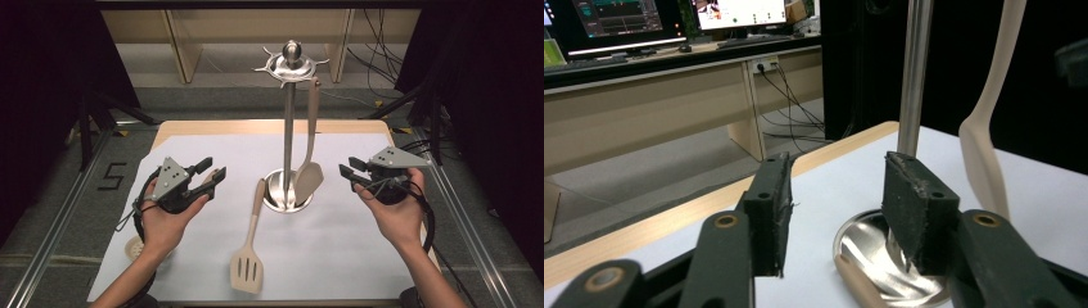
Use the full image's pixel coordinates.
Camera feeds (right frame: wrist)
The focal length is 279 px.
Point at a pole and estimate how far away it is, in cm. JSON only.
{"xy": [915, 71], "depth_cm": 21.7}
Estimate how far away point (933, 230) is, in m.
0.07
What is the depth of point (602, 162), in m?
1.96
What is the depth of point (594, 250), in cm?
38.0
